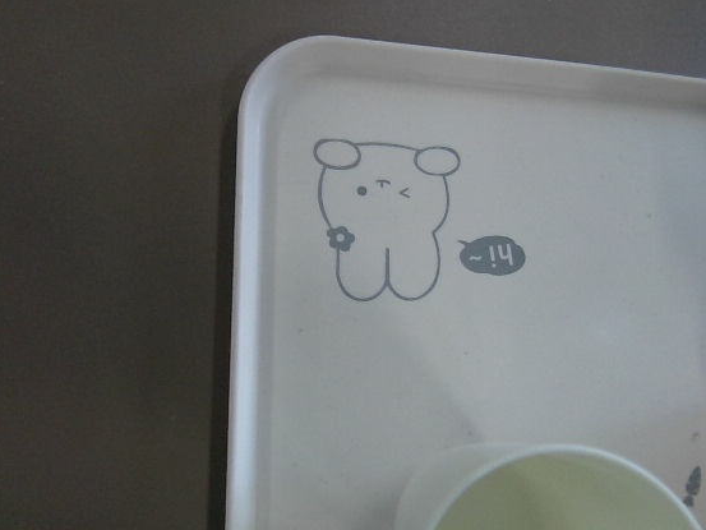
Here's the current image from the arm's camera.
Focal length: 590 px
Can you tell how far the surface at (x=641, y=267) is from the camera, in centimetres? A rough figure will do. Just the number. 26
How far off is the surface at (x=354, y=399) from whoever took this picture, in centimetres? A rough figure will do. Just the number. 23
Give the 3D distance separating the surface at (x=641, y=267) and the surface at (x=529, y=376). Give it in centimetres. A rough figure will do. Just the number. 7
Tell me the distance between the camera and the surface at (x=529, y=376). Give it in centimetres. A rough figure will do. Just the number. 24
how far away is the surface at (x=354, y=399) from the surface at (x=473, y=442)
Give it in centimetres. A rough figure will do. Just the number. 5
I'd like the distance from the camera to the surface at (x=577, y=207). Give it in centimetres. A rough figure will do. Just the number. 25
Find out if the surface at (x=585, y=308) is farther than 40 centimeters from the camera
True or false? False.
